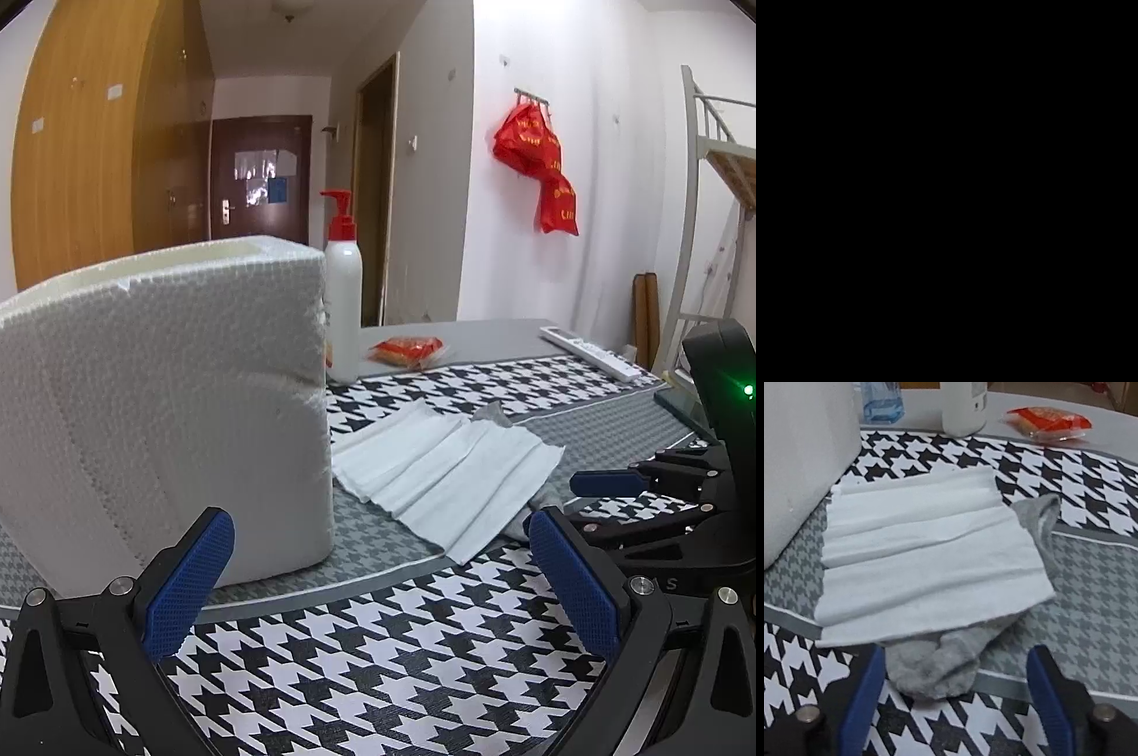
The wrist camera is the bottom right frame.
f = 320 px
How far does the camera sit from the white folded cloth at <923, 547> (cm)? 17.4 cm
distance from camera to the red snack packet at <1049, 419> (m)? 0.274 m
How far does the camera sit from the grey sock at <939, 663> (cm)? 12.0 cm
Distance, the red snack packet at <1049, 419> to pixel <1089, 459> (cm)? 5.5 cm
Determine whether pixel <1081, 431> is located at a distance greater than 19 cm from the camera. yes
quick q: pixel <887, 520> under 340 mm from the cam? yes
